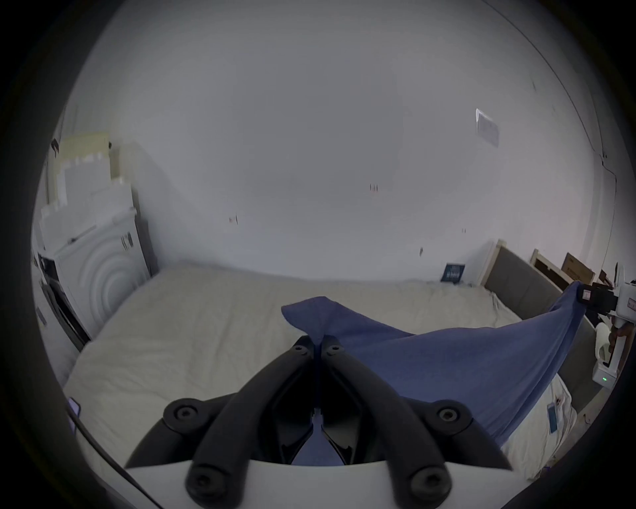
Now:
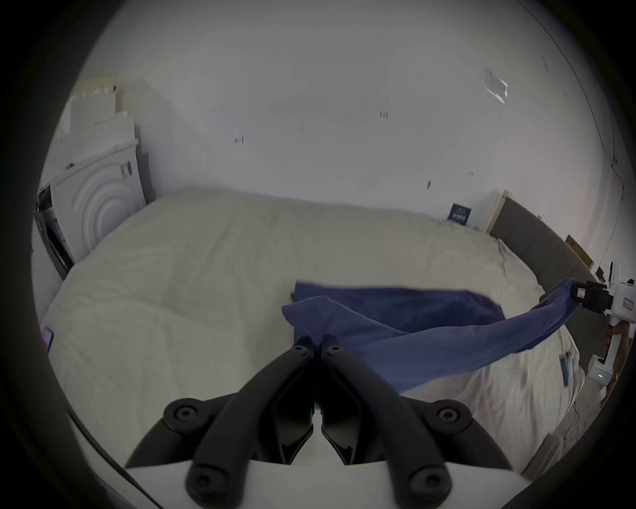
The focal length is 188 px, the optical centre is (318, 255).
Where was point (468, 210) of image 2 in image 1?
[462, 266]
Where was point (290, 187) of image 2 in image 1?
[284, 265]
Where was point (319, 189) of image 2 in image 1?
[313, 267]
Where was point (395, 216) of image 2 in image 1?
[386, 291]
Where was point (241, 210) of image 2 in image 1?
[239, 297]
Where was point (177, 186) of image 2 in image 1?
[177, 256]
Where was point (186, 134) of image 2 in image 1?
[182, 209]
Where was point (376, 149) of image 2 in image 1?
[366, 226]
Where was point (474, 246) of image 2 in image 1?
[465, 311]
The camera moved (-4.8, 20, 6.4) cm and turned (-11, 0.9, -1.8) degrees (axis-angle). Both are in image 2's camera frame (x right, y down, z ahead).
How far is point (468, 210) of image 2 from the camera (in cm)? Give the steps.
In image 1: (462, 266)
Lens distortion: too large to triangulate
Depth by eye ≈ 93.0 cm
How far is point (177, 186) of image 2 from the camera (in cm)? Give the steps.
In image 1: (177, 256)
Lens distortion: too large to triangulate
Depth by eye ≈ 83.2 cm
